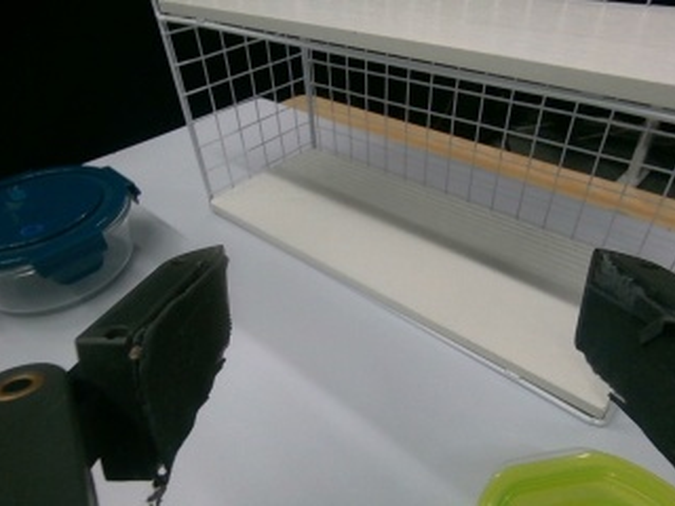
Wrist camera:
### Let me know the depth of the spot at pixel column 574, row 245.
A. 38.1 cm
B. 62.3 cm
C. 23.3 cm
A

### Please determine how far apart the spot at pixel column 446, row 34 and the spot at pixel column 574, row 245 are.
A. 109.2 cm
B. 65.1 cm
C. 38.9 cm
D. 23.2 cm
D

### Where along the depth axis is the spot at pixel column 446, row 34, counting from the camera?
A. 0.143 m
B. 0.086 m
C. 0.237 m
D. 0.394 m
C

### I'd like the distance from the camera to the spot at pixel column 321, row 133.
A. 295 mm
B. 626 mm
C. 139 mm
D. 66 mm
B

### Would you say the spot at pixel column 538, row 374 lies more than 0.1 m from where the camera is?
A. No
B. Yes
B

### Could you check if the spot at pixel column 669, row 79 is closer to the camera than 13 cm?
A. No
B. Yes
A

